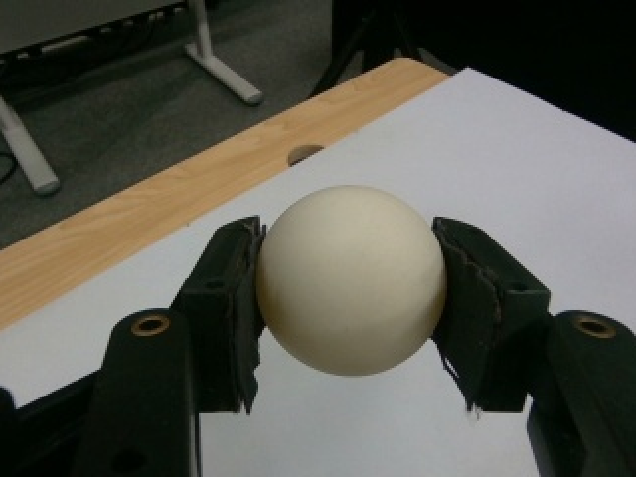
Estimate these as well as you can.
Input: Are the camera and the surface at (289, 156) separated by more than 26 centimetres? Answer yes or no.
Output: Yes
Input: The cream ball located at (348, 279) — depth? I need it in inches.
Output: Roughly 3.3 inches
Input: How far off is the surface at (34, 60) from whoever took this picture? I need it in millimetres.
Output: Roughly 1703 millimetres
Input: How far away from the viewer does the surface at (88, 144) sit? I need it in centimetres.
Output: Roughly 139.2 centimetres
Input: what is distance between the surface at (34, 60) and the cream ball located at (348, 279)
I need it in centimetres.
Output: Roughly 212.3 centimetres
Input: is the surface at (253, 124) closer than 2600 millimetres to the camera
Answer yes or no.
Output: Yes
